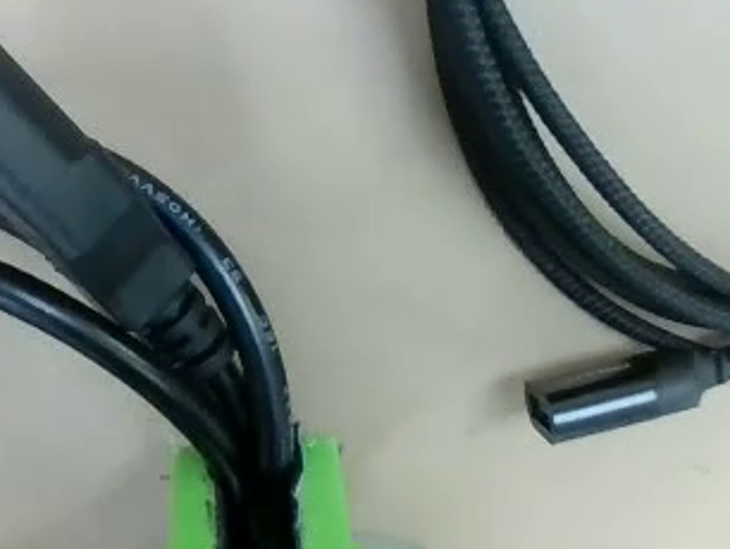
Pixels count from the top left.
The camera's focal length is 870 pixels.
Input: For this image, determine the depth of the spot at pixel column 406, row 161.
Output: It's 15.2 cm away.
Input: Estimate the distance that separates the spot at pixel column 716, row 344 and the spot at pixel column 471, row 36.
Output: Approximately 8.4 cm.
Input: what is distance of the spot at pixel column 246, row 449 to the camera
Output: I'd estimate 14.3 cm.
Input: Where along the depth axis is the spot at pixel column 106, row 361, counting from the camera?
Output: About 12.8 cm from the camera.
Input: For this image, determine the depth of the spot at pixel column 342, row 15.
Output: It's about 14.3 cm away.
Input: Which is nearer in depth, the spot at pixel column 471, row 36 or the spot at pixel column 456, row 366?
Output: It looks like the spot at pixel column 471, row 36 is nearer.
Input: Depth estimate for the spot at pixel column 716, row 344, please.
Output: The camera is 16.4 cm from the spot at pixel column 716, row 344.
